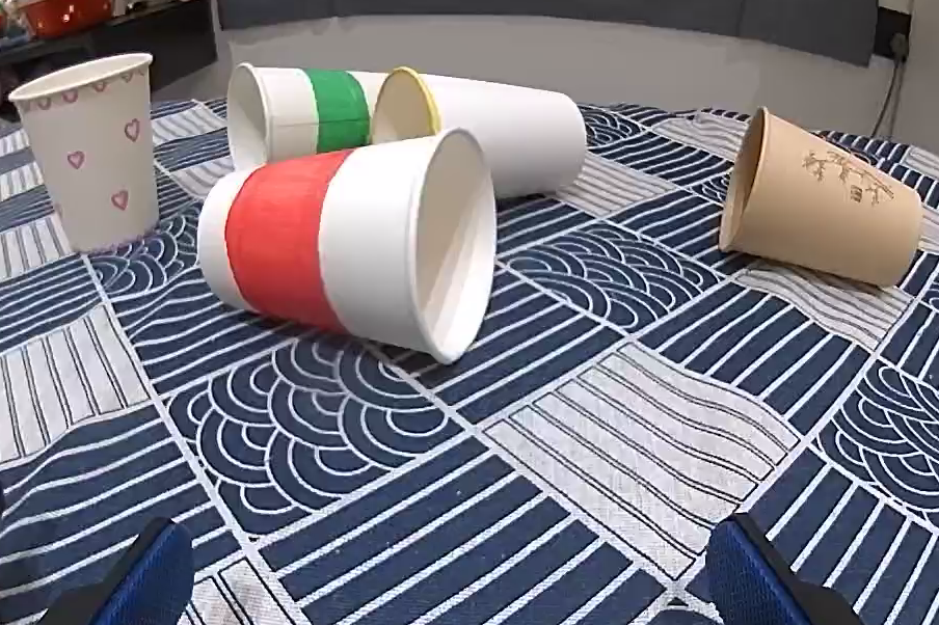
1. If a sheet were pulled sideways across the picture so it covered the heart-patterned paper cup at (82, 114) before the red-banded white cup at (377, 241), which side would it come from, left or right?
left
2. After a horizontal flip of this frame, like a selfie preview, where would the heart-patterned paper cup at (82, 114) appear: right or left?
right
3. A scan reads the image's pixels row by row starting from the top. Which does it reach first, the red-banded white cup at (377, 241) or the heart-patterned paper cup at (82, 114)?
the heart-patterned paper cup
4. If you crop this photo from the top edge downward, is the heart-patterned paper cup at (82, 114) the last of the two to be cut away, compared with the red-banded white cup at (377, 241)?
no
